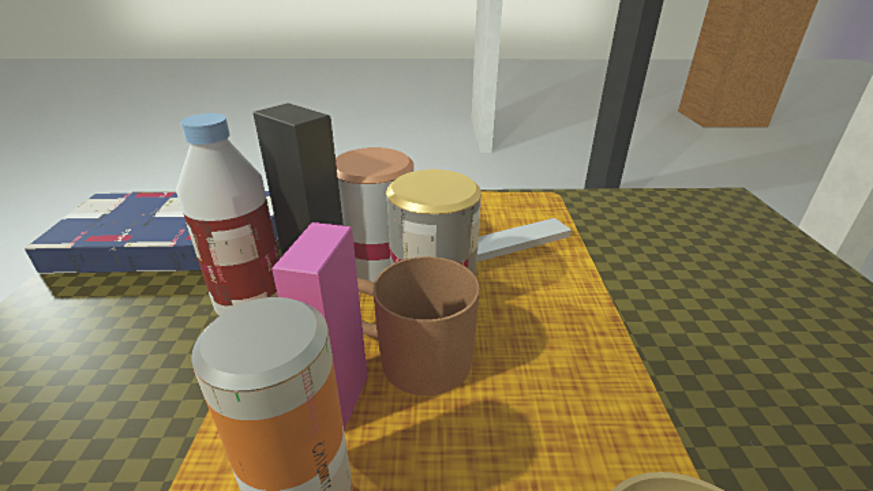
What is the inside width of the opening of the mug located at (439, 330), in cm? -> 7
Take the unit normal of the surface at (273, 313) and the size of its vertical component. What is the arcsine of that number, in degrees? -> 90
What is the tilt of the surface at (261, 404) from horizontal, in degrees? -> 90
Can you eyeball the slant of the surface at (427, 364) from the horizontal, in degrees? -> 88
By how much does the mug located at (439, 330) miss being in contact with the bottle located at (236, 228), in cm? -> 7
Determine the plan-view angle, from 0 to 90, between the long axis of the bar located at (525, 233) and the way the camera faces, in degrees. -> 65
